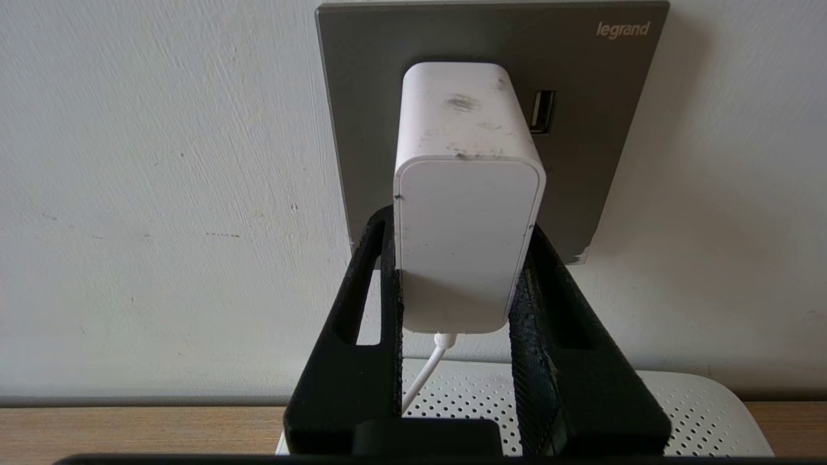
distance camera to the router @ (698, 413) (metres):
0.195
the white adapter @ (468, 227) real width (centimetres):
3.1
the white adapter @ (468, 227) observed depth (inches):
3.7
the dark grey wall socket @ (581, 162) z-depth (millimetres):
138
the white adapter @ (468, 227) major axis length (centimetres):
7.4
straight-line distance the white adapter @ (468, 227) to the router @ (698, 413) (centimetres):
18.2
